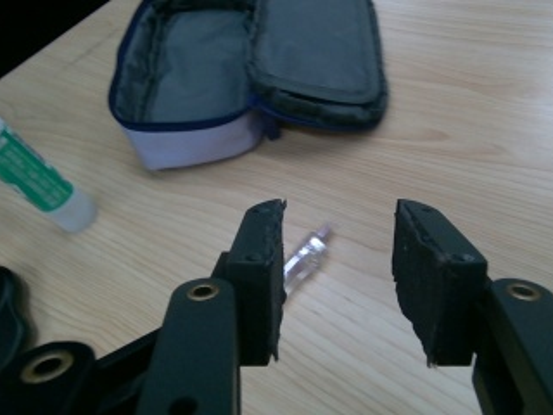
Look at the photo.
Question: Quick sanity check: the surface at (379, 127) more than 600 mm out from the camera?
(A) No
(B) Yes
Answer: A

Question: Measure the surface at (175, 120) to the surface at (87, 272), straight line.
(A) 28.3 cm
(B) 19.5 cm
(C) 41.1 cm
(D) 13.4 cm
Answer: D

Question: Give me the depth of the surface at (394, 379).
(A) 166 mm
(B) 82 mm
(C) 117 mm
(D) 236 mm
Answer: A

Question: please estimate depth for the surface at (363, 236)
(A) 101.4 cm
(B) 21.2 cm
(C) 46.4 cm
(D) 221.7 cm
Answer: B

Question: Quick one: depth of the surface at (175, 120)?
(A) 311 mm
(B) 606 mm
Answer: A

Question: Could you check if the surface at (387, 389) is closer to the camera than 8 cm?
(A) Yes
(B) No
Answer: B

